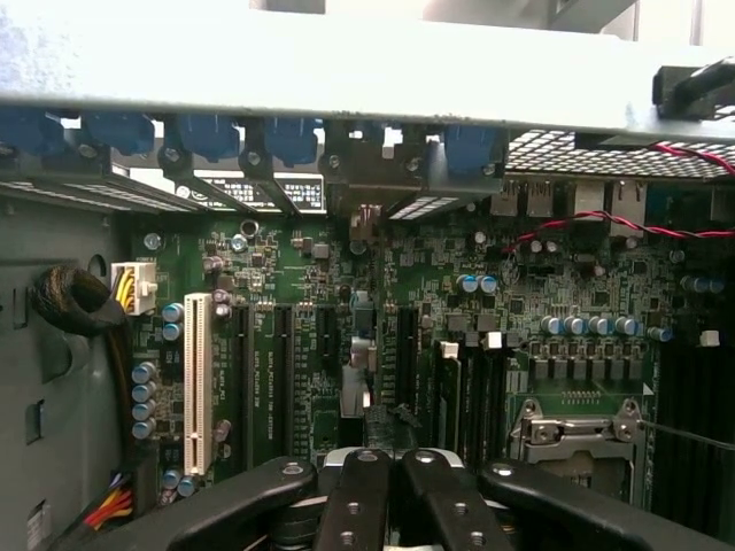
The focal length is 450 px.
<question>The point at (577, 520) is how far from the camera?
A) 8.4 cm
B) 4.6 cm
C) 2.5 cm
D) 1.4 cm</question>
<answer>A</answer>
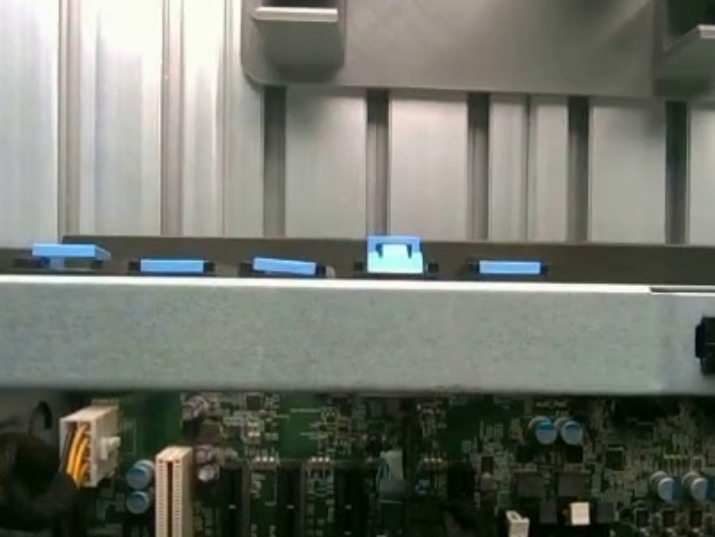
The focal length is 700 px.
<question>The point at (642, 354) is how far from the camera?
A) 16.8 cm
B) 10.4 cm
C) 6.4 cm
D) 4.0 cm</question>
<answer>B</answer>
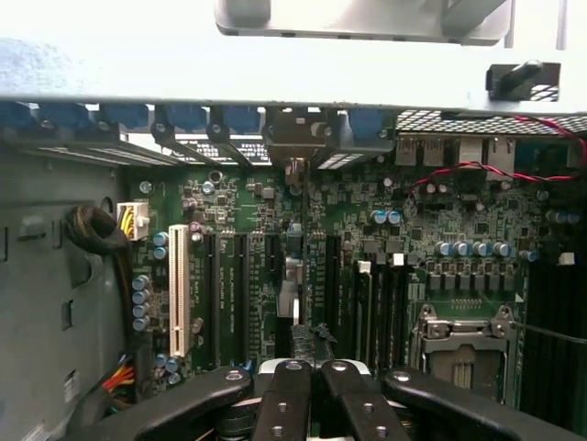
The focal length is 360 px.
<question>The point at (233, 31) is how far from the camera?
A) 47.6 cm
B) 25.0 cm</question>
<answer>B</answer>
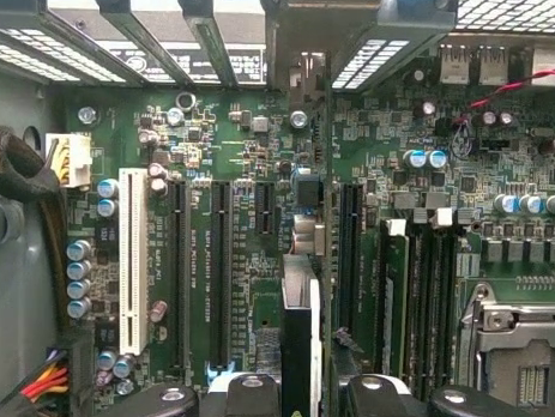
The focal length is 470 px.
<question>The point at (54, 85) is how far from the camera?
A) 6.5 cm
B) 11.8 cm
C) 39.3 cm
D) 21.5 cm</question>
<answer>D</answer>
